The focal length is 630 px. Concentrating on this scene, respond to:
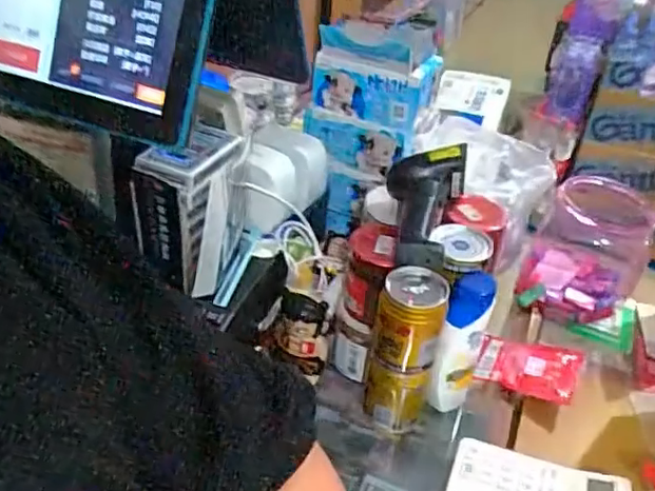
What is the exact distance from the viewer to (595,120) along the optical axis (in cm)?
228.5

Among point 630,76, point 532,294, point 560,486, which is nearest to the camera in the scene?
point 560,486

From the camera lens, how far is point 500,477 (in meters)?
0.603

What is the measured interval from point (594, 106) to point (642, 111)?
0.162 meters

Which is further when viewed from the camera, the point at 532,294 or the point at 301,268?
the point at 532,294

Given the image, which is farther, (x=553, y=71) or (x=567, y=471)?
(x=553, y=71)

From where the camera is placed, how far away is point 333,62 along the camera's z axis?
75.6cm

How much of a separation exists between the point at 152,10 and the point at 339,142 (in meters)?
0.363

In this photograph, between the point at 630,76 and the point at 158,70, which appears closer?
the point at 158,70

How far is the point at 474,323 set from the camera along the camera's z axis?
609 millimetres

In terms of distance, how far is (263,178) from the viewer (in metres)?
0.679

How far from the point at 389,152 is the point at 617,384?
0.386 metres

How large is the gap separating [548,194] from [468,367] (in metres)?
0.250

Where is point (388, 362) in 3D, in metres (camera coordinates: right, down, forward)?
(0.059, 0.114, 0.610)

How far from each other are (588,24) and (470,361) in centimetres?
213.2

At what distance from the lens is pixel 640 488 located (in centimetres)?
62.2

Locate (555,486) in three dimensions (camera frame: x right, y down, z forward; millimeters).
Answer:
(218, 230, 598)

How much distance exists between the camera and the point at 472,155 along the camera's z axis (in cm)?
90.3

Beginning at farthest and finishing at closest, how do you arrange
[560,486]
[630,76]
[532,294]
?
[630,76] > [532,294] > [560,486]

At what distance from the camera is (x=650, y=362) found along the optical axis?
77.3 centimetres

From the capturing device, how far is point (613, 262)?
0.799 meters

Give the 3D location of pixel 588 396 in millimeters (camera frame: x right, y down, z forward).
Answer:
(287, 167, 689)

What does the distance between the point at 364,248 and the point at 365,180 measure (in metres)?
0.201
